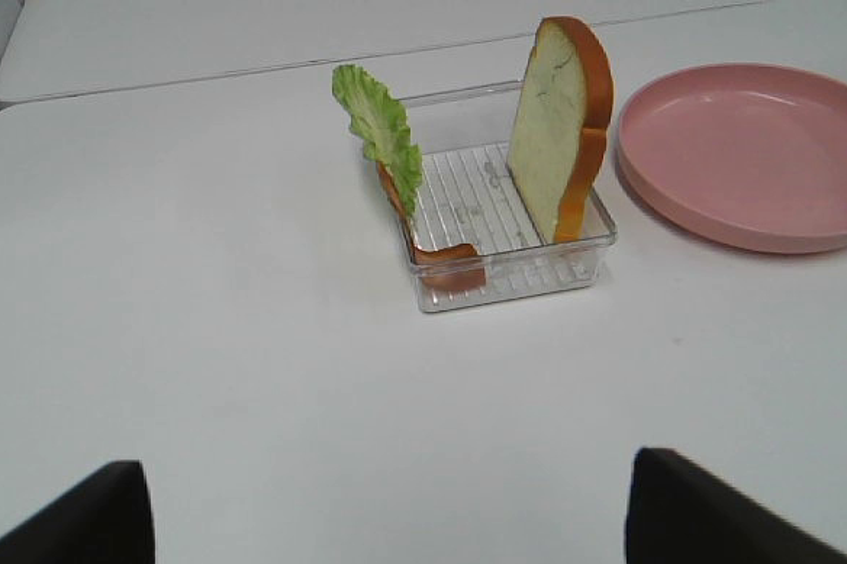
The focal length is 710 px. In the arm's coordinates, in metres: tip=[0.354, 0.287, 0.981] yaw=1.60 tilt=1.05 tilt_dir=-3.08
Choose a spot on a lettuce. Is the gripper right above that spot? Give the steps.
Lettuce: at (379, 116)
Spot straight below the gripper: below the image
Error right in the image ~ -0.008 m
Error up in the image ~ 0.380 m
Image right, in the arm's axes = (cos(yaw), sin(yaw)) = (cos(1.60), sin(1.60)) = (-0.029, 1.000)
Image up, in the arm's axes = (-sin(yaw), cos(yaw)) = (-1.000, -0.029)
Move = error right * image right + error up * image up = -0.008 * (-0.029, 1.000) + 0.380 * (-1.000, -0.029) = (-0.380, -0.019) m
New position = tip + move = (0.354, 0.287) + (-0.380, -0.019) = (-0.026, 0.268) m
Distance to move = sqrt((-0.380)**2 + (-0.019)**2) = 0.380 m
Lined up (within 0.02 m)? 0.380 >= 0.02, so no
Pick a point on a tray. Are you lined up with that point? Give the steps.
Tray: at (469, 203)
Spot straight below the gripper: below the image
Error right in the image ~ 0.060 m
Error up in the image ~ 0.362 m
Image right, in the arm's axes = (cos(yaw), sin(yaw)) = (cos(1.60), sin(1.60)) = (-0.029, 1.000)
Image up, in the arm's axes = (-sin(yaw), cos(yaw)) = (-1.000, -0.029)
Move = error right * image right + error up * image up = 0.060 * (-0.029, 1.000) + 0.362 * (-1.000, -0.029) = (-0.364, 0.050) m
New position = tip + move = (0.354, 0.287) + (-0.364, 0.050) = (-0.010, 0.337) m
Distance to move = sqrt((-0.364)**2 + 0.050**2) = 0.367 m
Lined up (within 0.02 m)? 0.367 >= 0.02, so no
